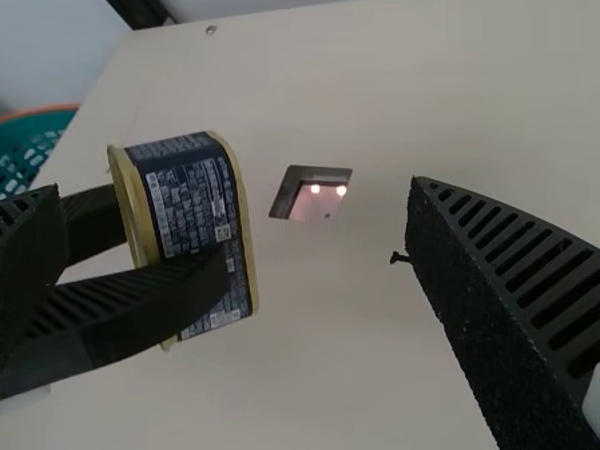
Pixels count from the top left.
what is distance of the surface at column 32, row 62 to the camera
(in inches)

38.3

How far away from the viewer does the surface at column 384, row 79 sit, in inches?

17.8

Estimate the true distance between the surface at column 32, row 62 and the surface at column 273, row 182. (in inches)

30.4

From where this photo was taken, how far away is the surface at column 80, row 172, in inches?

23.2

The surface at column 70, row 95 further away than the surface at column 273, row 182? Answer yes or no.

yes

